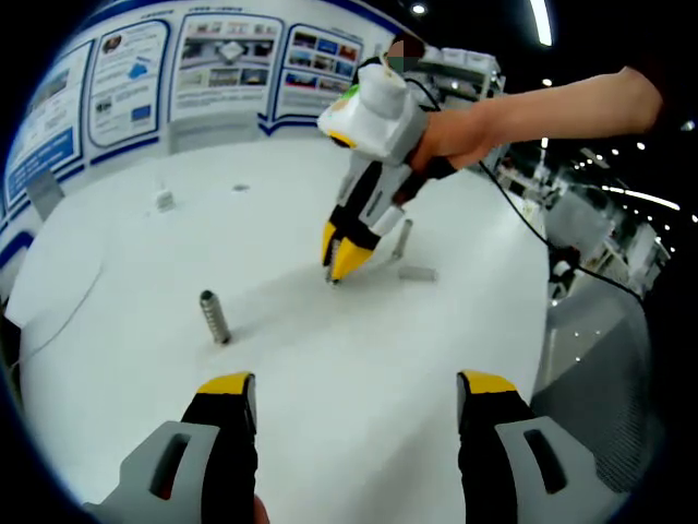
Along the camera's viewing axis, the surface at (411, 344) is 0.218 m out.
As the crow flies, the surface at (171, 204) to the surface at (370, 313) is 0.390 m.
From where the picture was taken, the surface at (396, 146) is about 0.164 m away.
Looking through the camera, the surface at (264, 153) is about 0.699 m away.
